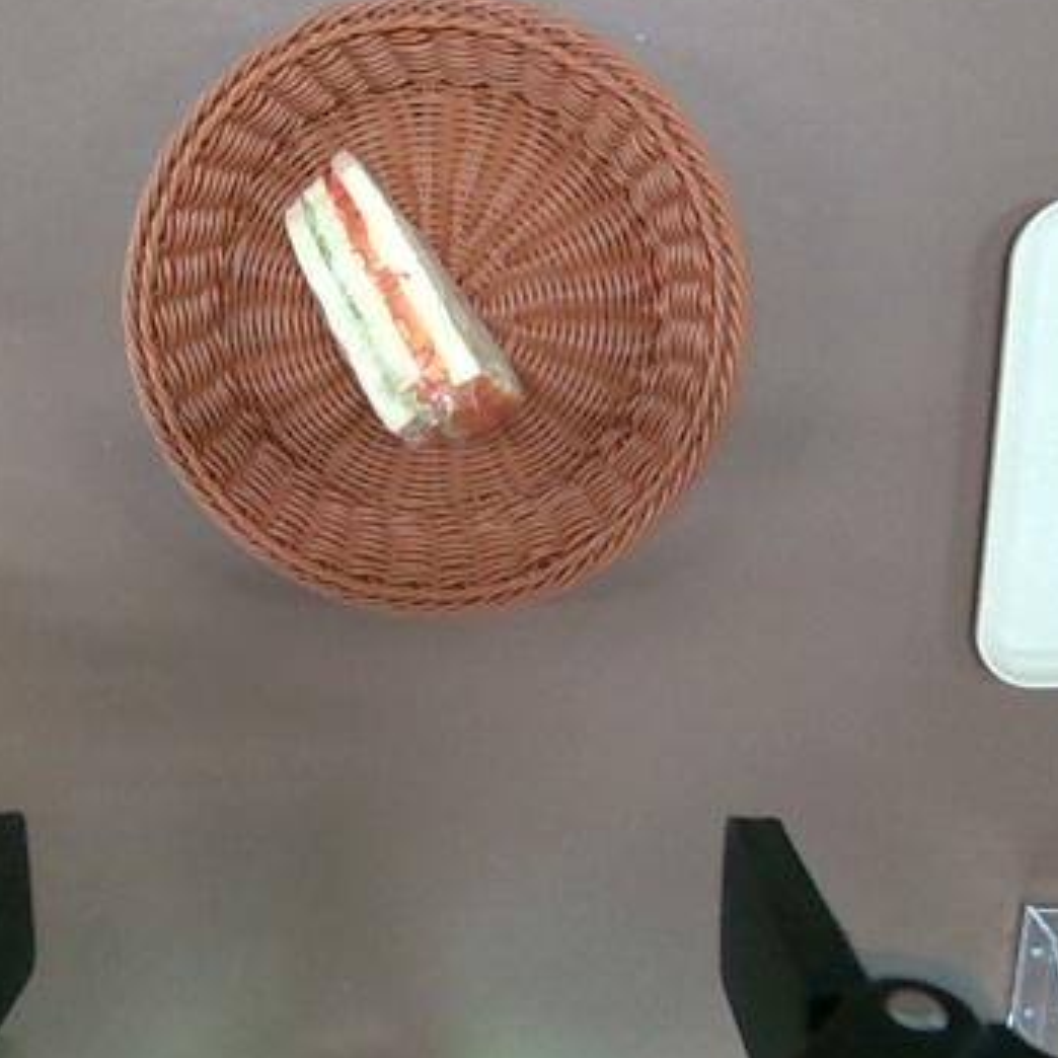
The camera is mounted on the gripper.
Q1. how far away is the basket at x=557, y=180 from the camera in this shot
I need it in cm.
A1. It's 57.6 cm away.

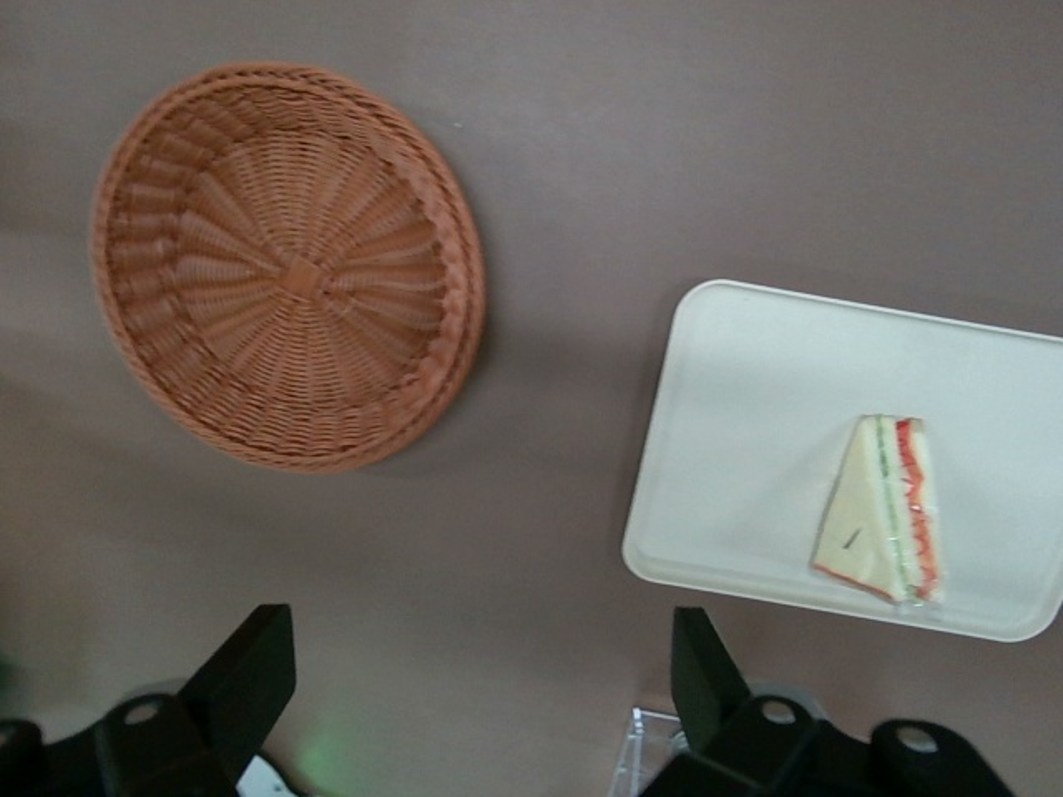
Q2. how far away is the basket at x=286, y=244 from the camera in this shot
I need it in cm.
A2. It's 49.5 cm away.

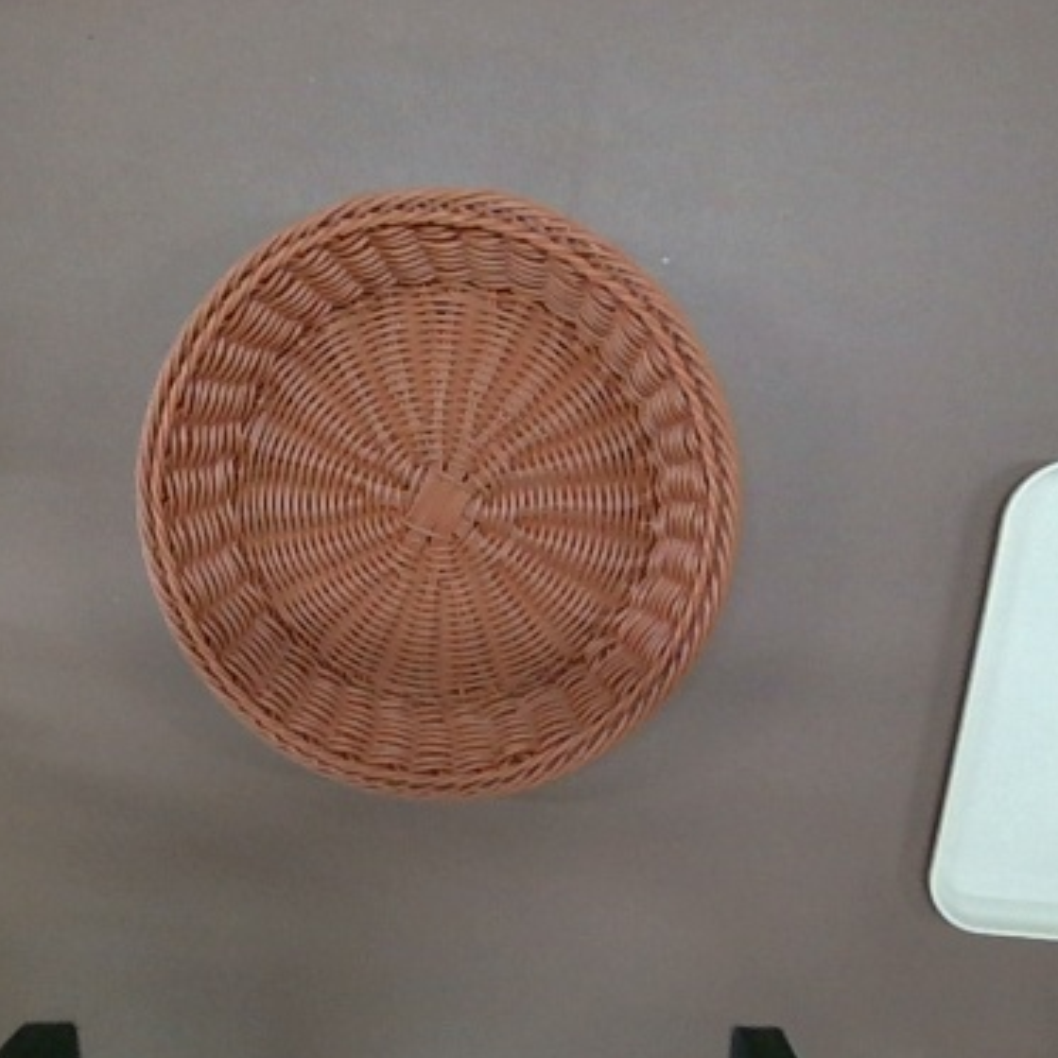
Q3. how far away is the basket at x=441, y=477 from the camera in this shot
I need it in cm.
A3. It's 56.6 cm away.

